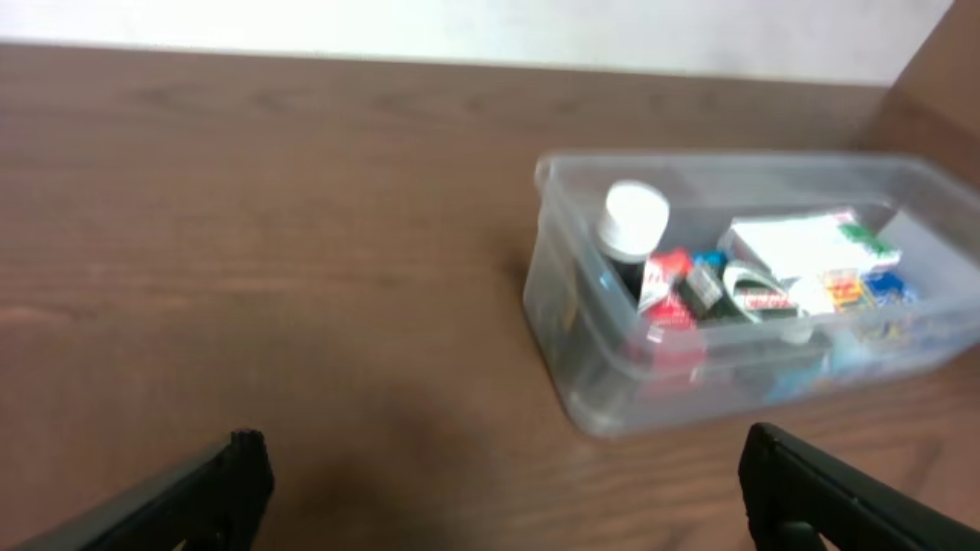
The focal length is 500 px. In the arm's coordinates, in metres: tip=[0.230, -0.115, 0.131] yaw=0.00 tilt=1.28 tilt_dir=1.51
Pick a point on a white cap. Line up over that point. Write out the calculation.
White cap: pixel (631, 227)
Where the gripper would land: below the image
Gap right in the image ≈ 0.068 m
Gap up in the image ≈ 0.127 m
Image right, in the arm's axes = (cos(yaw), sin(yaw)) = (cos(0.00), sin(0.00)) = (1.000, 0.000)
Image up, in the arm's axes = (-sin(yaw), cos(yaw)) = (0.000, 1.000)
Move = gap right · image right + gap up · image up = 0.068 · (1.000, 0.000) + 0.127 · (0.000, 1.000) = (0.068, 0.127) m
Goal = tip + move = (0.230, -0.115) + (0.068, 0.127) = (0.298, 0.012) m
Length of the move = √(0.068² + 0.127²) = 0.144 m
Lined up before the move (within 0.02 m)? 0.144 ≥ 0.02, so no
